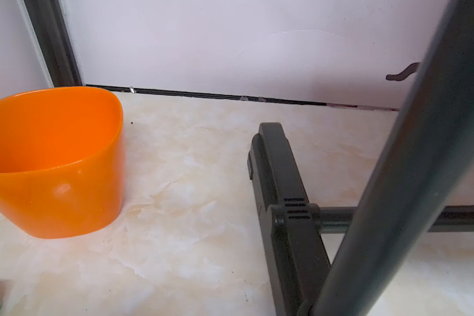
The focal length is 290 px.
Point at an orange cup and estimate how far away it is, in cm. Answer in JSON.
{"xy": [39, 148], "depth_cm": 27.3}
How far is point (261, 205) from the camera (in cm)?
24.4
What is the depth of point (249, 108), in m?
0.391
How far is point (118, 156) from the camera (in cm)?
21.9
